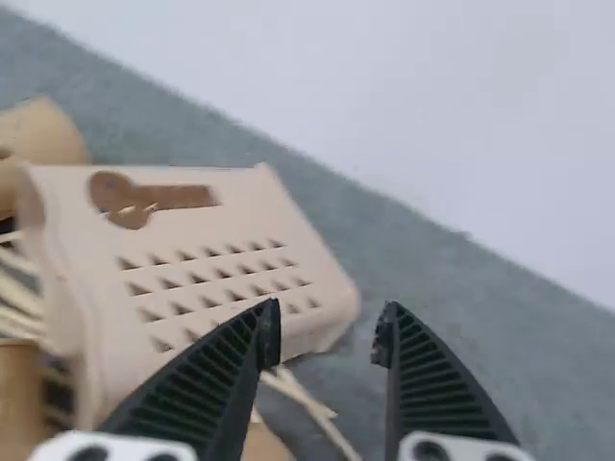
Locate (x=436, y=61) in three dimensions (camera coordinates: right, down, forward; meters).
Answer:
(0.109, -0.154, 0.396)

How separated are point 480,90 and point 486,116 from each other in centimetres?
2.7

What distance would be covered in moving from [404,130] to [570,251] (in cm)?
23.7

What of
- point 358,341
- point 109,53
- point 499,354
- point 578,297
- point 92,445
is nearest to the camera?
point 92,445

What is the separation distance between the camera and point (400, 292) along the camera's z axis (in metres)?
0.411

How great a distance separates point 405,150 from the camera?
454 mm

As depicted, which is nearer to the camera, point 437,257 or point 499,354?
point 499,354

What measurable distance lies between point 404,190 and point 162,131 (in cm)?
26.2

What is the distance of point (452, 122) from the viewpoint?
0.426 m

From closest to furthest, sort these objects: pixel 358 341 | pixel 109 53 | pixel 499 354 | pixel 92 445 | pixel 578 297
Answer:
1. pixel 92 445
2. pixel 358 341
3. pixel 499 354
4. pixel 109 53
5. pixel 578 297

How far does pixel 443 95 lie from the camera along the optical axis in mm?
412

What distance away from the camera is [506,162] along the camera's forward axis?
43.9 centimetres

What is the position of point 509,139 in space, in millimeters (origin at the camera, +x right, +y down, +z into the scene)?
(188, -89, 424)

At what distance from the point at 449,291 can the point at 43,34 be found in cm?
50.5

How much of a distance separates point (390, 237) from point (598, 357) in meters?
0.256

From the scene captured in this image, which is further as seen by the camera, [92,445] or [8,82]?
[8,82]

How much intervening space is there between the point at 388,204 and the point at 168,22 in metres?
0.297

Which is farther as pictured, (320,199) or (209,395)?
(320,199)

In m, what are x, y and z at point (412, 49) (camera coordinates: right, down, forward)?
(0.087, -0.165, 0.394)

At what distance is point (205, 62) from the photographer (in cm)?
44.0

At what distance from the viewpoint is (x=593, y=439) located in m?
0.381

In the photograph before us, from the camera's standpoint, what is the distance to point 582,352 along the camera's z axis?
46.0 cm

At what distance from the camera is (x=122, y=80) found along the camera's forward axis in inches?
18.14
